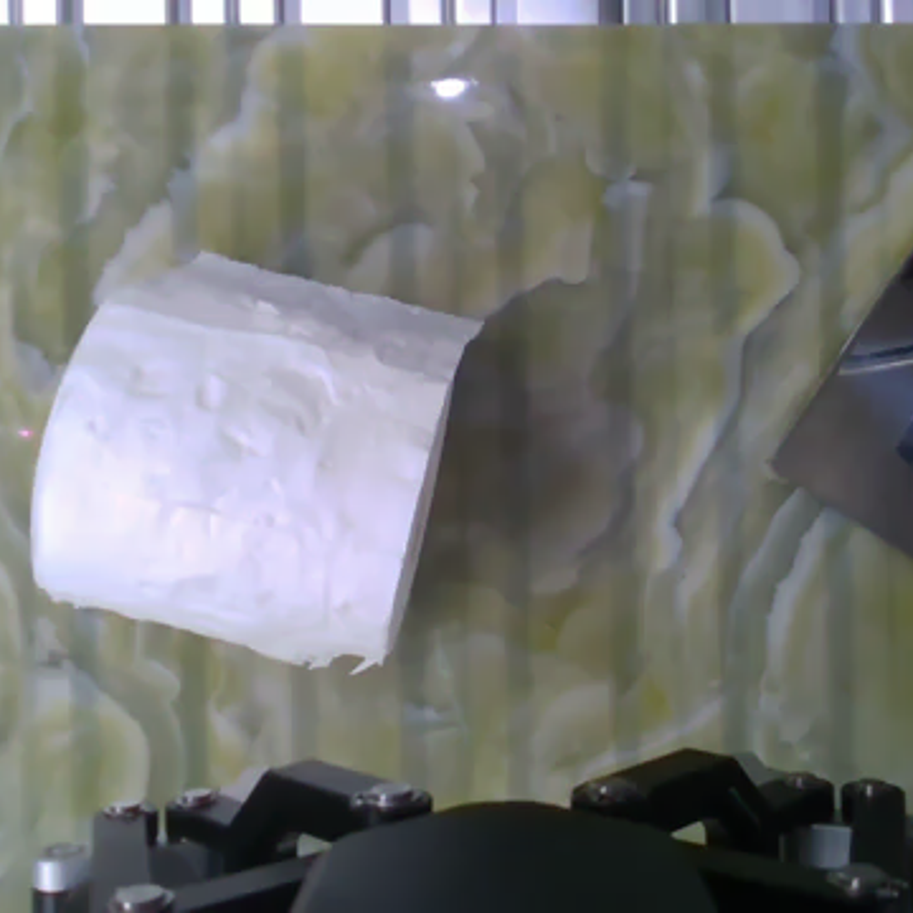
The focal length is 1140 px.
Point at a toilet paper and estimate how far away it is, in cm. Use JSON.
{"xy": [247, 422], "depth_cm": 32.9}
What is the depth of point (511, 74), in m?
0.427
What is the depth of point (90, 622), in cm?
42.4
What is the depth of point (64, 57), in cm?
42.4
